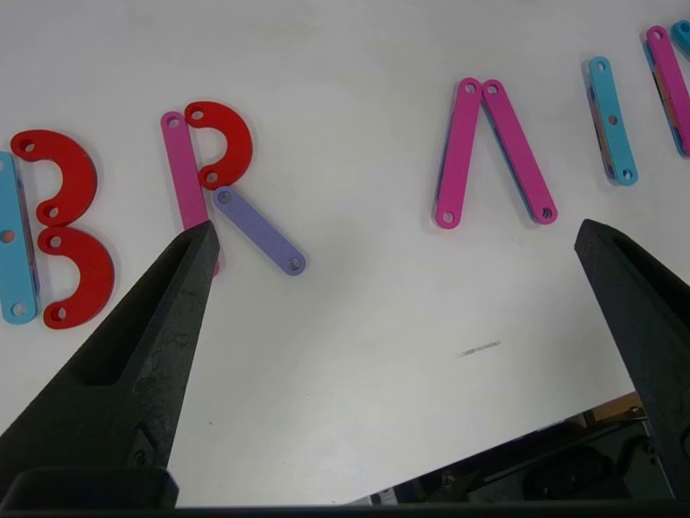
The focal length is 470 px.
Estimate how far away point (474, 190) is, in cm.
38.5
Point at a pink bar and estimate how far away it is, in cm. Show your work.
Pixel: (516, 146)
Edge pixels: (487, 81), (549, 223)
Size in the image = sqrt((549 - 487)**2 + (223 - 81)**2) = 155 px
Actual size ~ 13.3 cm
Depth = focal length * actual size / size in the image = 470 * 13.3 / 155 = 40.3 cm
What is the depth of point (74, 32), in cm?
35.2
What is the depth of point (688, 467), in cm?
8.3
